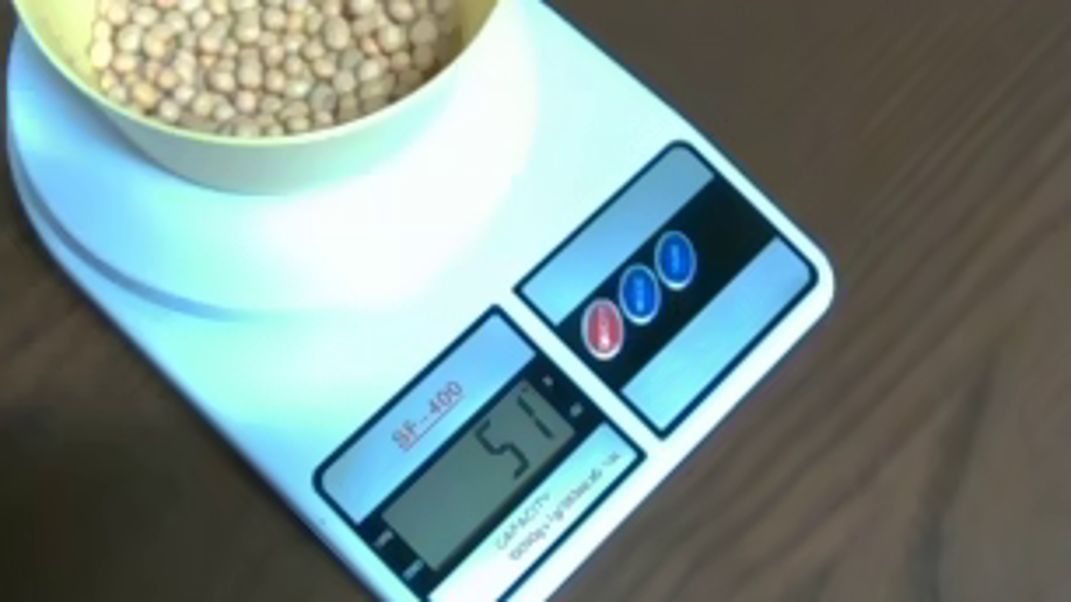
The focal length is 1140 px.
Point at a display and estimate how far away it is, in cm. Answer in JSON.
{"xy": [495, 460], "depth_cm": 28.6}
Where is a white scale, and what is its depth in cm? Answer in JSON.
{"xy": [463, 330], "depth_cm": 29.3}
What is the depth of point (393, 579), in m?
0.275
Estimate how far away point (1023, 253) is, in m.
0.329
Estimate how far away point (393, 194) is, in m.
0.284
